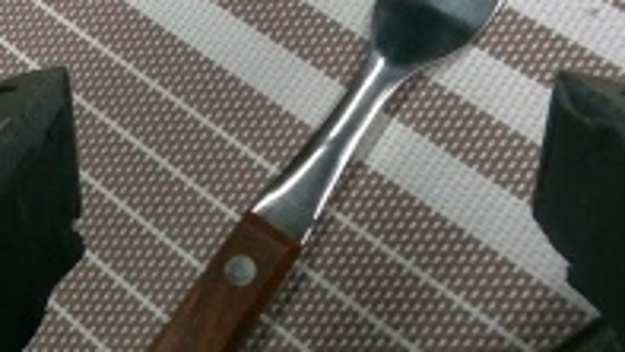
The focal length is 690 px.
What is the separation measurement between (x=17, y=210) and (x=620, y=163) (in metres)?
0.075

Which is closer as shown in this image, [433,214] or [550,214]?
[550,214]

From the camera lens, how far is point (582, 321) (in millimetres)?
135

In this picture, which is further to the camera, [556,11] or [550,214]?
[556,11]

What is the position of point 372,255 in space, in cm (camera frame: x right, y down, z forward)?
(1.2, 1.6, 14.2)

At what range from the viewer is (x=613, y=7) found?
148mm

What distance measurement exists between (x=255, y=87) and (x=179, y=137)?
0.067 ft

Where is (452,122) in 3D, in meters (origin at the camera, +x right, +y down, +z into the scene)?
(0.029, -0.011, 0.146)

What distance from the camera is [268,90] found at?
153 millimetres

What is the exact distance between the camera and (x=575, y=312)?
135 millimetres

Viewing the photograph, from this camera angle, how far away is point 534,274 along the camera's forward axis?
0.452 ft

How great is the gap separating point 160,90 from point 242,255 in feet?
0.144

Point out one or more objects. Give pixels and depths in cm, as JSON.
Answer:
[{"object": "fork", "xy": [337, 156], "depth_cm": 14.6}]

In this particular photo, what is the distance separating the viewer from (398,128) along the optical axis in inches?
5.81

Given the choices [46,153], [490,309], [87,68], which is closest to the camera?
[46,153]

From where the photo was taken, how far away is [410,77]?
14.8cm

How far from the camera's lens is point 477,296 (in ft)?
0.453

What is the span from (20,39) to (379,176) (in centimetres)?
9.4
